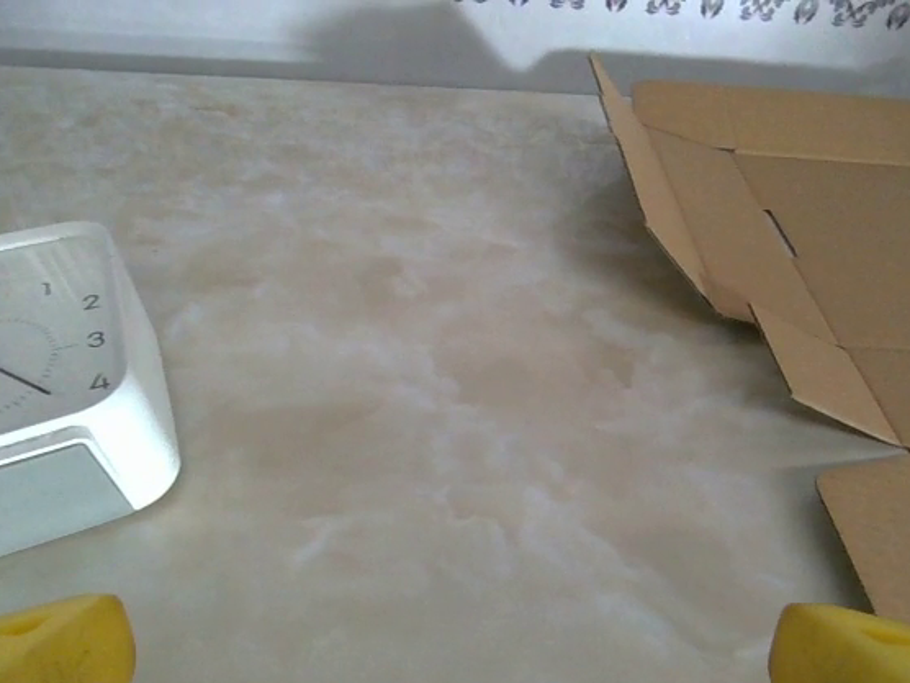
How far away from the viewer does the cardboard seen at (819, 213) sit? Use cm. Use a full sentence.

The cardboard has a depth from the camera of 30.9 cm.

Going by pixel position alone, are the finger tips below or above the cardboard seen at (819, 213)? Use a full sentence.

In the 2D image, the finger tips are below the cardboard seen at (819, 213).

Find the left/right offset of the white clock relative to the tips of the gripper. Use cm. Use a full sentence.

The off-center distance of the white clock from the gripper centerline is 9.1 cm to the left.

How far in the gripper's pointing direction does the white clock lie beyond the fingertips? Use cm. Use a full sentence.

Looking down the gripper's axis, the fingertips are behind the white clock by 5.8 cm.

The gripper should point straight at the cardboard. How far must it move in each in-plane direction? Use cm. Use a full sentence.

Lining up the fingers on the cardboard means moving them 17.8 cm to the right and 1.7 cm up.

